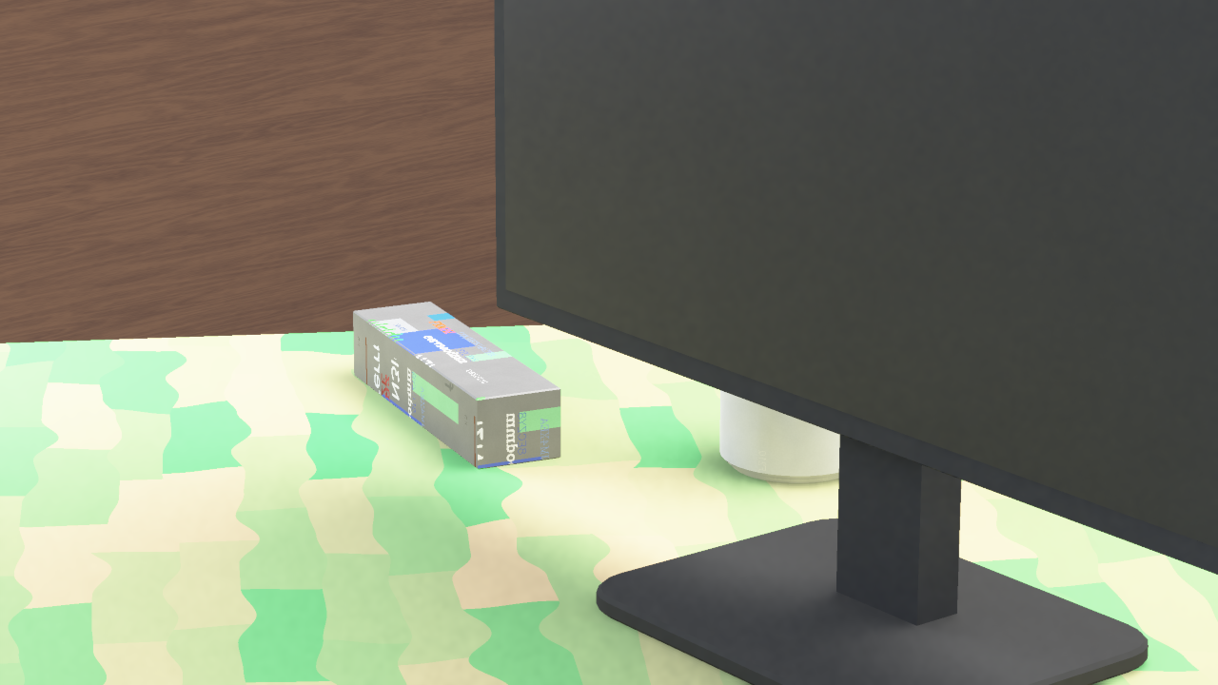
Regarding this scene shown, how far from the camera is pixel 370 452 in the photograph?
1.77 metres

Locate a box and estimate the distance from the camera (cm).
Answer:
[458,384], 175.3 cm

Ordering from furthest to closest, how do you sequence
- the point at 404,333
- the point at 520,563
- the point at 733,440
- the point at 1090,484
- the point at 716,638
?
the point at 404,333
the point at 733,440
the point at 520,563
the point at 716,638
the point at 1090,484

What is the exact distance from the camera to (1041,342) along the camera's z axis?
139.0cm

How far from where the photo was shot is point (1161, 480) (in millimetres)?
1348

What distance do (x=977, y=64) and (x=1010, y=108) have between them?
2.5 centimetres

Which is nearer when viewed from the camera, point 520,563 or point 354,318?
point 520,563

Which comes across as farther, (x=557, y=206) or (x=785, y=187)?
(x=557, y=206)

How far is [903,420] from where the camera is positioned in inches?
57.81

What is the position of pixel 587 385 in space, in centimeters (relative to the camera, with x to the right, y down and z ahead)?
(-1.2, 2.5, 188.4)

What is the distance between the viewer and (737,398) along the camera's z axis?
67.63 inches

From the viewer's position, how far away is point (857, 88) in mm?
1454

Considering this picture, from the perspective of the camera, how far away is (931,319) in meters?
1.44

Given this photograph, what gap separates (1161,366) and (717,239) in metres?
0.28

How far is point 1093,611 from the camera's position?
1519 mm

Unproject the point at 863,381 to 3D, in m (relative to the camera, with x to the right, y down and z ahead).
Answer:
(0.114, 0.017, 1.485)

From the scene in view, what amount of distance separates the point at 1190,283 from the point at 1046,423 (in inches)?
4.30

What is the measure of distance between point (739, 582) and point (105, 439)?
1.356 feet
